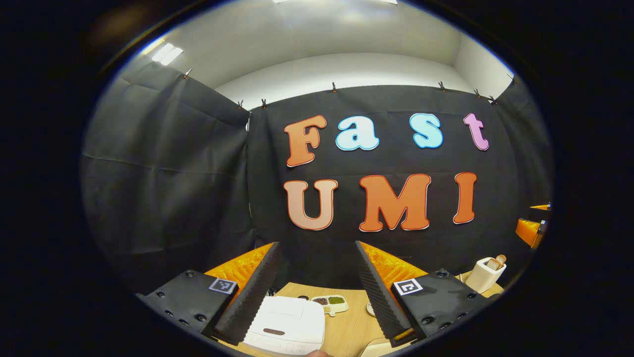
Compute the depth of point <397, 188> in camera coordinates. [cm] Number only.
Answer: 67
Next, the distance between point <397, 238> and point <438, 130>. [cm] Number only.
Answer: 66
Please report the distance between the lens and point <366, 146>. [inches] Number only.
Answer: 30
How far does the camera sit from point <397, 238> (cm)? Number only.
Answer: 63
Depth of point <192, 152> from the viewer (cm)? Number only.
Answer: 61
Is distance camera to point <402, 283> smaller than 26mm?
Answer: No
